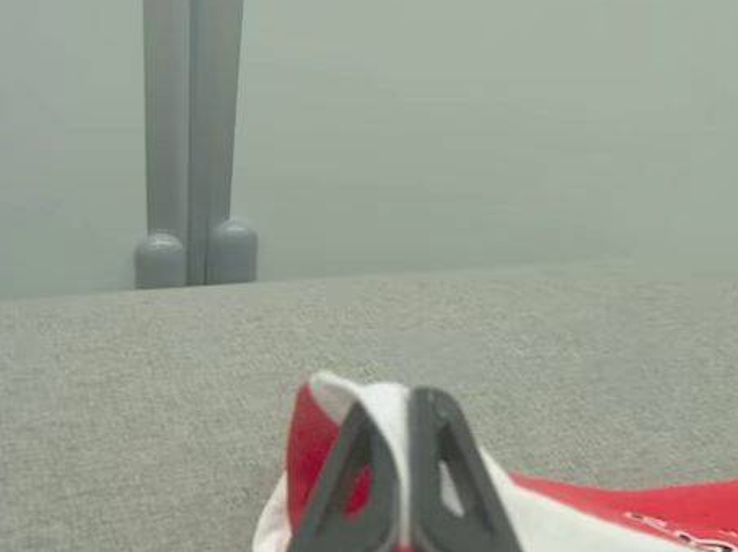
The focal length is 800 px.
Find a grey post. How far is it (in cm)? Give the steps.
Location: (197, 57)
Endpoints: (144, 49), (241, 49)
Size in pixels = 241 - 144 = 97 px
Physical size: about 7.0 cm
Distance from the camera = focal length * physical size / size in pixels = 800 * 7.0 / 97 = 57.7 cm
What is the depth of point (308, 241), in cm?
71.7
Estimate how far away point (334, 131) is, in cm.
66.3
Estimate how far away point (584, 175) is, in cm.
79.5
